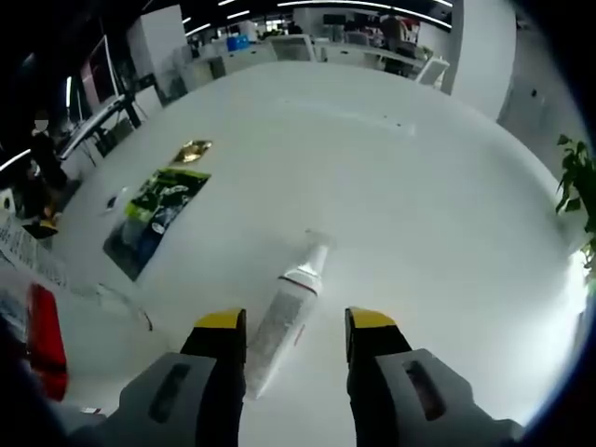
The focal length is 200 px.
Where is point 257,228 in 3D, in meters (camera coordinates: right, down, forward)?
(-0.034, 0.004, 0.178)

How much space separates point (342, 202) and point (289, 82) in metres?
0.47

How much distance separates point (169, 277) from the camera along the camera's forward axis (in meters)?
0.15

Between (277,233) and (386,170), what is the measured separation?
15.0cm

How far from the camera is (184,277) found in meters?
0.15

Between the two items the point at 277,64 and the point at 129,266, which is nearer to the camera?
the point at 129,266

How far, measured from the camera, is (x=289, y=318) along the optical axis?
0.11 meters

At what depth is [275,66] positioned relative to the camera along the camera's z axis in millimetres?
649

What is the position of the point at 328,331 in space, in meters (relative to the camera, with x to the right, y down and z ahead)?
(0.024, 0.076, 0.125)

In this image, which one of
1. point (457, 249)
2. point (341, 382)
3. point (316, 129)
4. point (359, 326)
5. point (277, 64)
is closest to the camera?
point (359, 326)

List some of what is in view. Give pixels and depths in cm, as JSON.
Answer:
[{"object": "white table", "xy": [419, 205], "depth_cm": 18.1}, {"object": "white tube", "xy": [291, 309], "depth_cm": 11.2}]

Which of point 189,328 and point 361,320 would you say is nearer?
point 361,320

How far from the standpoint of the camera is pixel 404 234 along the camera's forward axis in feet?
0.54

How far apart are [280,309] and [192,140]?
0.33 m

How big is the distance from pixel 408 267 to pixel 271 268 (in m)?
0.12

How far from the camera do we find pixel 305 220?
0.18 meters

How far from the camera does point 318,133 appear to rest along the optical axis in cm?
26.6

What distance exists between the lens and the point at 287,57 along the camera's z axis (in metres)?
1.38
